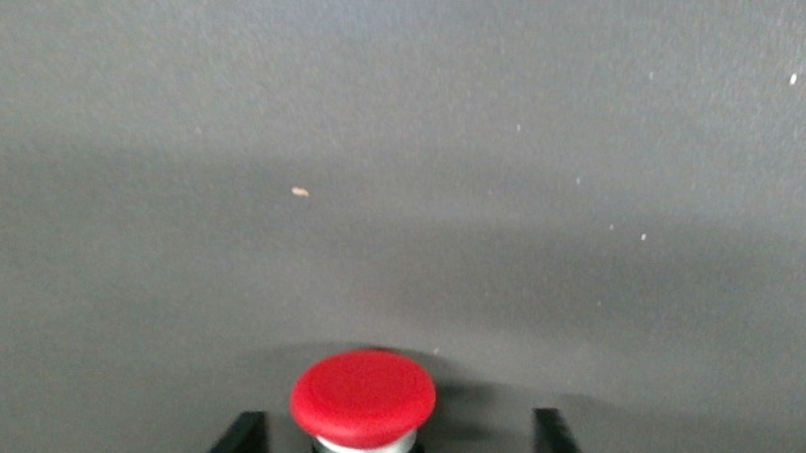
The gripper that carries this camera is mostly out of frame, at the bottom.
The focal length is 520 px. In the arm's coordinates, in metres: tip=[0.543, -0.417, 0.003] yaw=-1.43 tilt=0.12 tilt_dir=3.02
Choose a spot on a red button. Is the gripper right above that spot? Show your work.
Red button: pixel (363, 442)
Spot straight below the gripper: (402, 450)
Error right in the picture: about -0.006 m
Error up in the picture: about 0.021 m
Picture right, in the arm's axes = (cos(yaw), sin(yaw)) = (cos(-1.43), sin(-1.43)) = (0.140, -0.990)
Picture up, in the arm's axes = (-sin(yaw), cos(yaw)) = (0.990, 0.140)
Move = error right * picture right + error up * picture up = -0.006 * (0.140, -0.990) + 0.021 * (0.990, 0.140) = (0.020, 0.009) m
Target = tip + move = (0.543, -0.417) + (0.020, 0.009) = (0.563, -0.408) m
Distance to move = sqrt(0.020^2 + 0.009^2) = 0.022 m
Lined up (within 0.02 m)? 0.022 >= 0.02, so no
